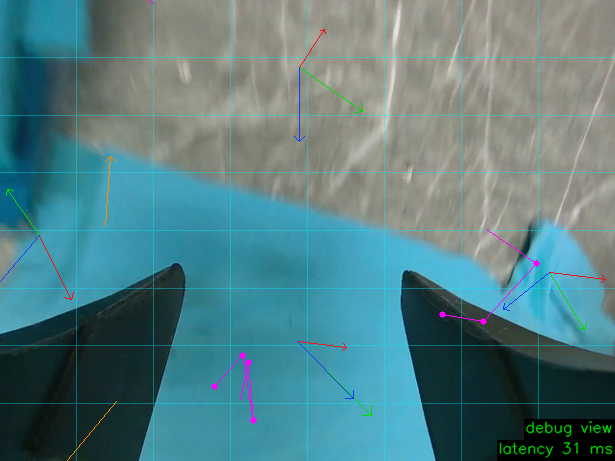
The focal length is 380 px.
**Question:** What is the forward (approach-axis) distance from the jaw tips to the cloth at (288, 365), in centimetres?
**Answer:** Approx. 1.4 centimetres.

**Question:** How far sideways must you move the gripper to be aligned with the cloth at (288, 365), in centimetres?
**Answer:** It's 0.6 centimetres to the left.

